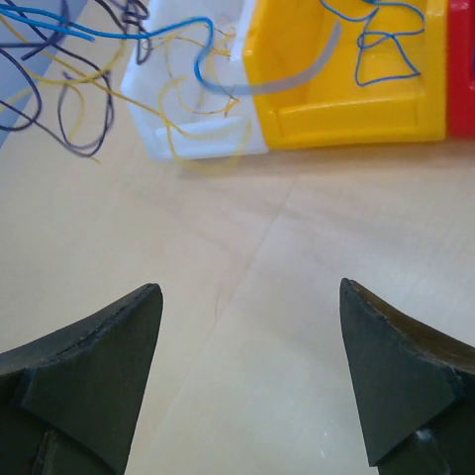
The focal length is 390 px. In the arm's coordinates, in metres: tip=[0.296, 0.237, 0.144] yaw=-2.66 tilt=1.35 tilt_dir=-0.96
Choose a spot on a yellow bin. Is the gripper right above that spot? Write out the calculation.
Yellow bin: at (328, 111)
Where the gripper would land: (348, 341)
Gap right in the picture ~ 0.018 m (as if seen from straight overhead; perspective puts the point's pixel left of the landing spot)
Gap up in the picture ~ 0.132 m
Picture right, in the arm's axes = (cos(yaw), sin(yaw)) = (cos(-2.66), sin(-2.66)) = (-0.886, -0.463)
Picture up, in the arm's axes = (-sin(yaw), cos(yaw)) = (0.463, -0.886)
Move = gap right * picture right + gap up * picture up = 0.018 * (-0.886, -0.463) + 0.132 * (0.463, -0.886) = (0.045, -0.125) m
New position = tip + move = (0.296, 0.237) + (0.045, -0.125) = (0.341, 0.112) m
Distance to move = sqrt(0.045**2 + (-0.125)**2) = 0.133 m
Lined up (within 0.02 m)? 0.133 >= 0.02, so no
